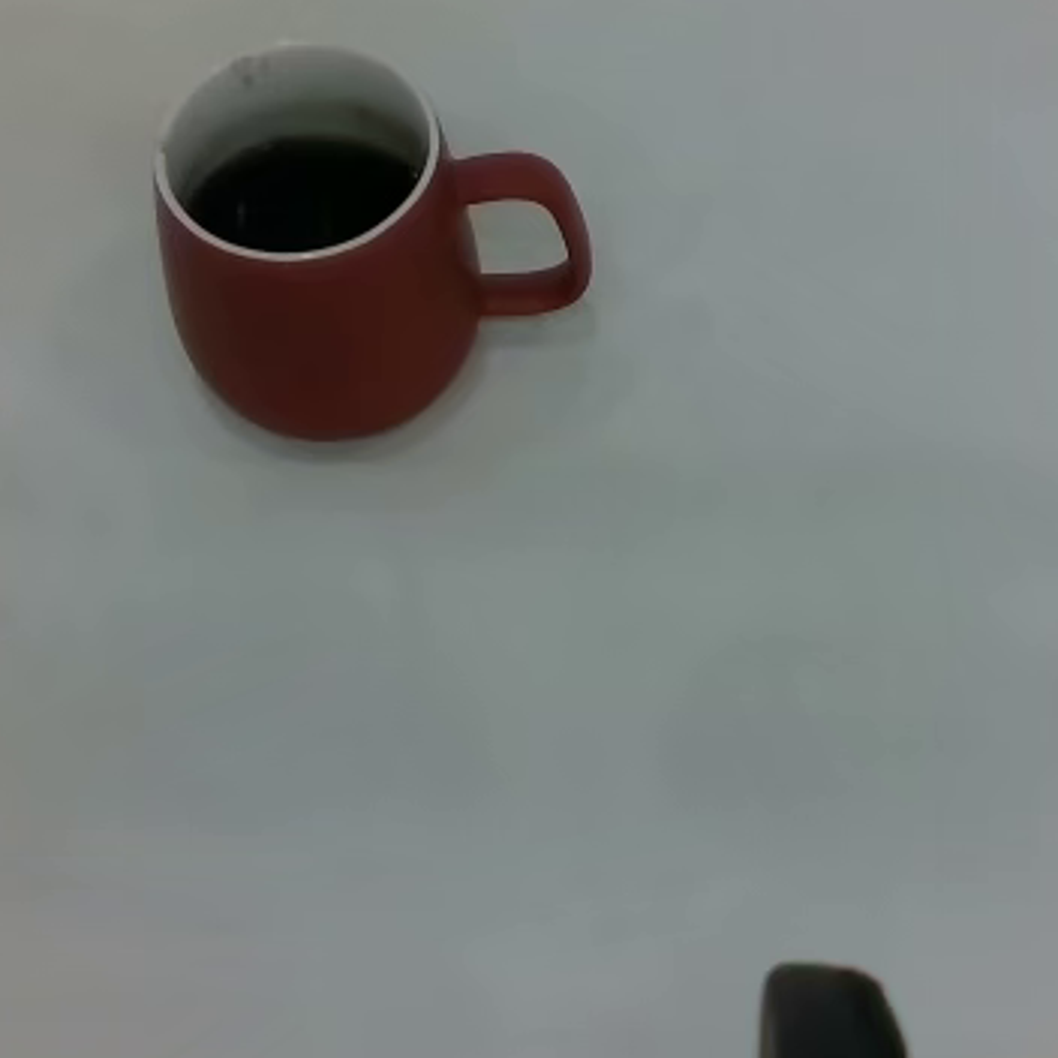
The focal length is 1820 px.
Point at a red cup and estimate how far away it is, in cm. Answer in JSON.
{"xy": [338, 341], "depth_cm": 52.0}
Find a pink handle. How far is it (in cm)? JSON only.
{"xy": [491, 175], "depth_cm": 54.1}
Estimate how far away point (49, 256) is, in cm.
61.2
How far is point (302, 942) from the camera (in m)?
0.49
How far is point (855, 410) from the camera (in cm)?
57.7
